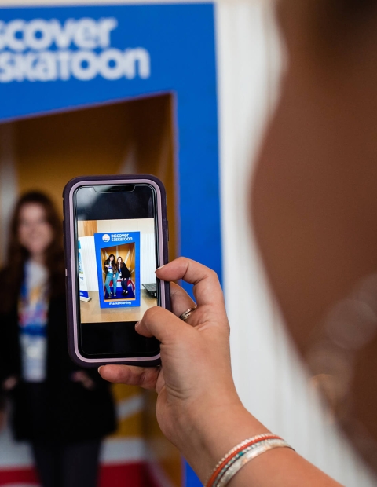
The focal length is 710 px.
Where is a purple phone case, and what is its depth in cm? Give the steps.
Position in the image: (71, 262)
Opposite edges: (97, 366), (118, 174)
Apparent size = √((118 − 97)² + (366 − 174)²) = 193 px
Actual size ≈ 15.8 cm
Distance from the camera = focal length × actual size / apparent size = 710 × 15.8 / 193 = 58.1 cm
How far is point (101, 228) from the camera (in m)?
0.583
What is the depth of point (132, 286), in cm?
58.3
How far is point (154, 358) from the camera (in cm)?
57.6
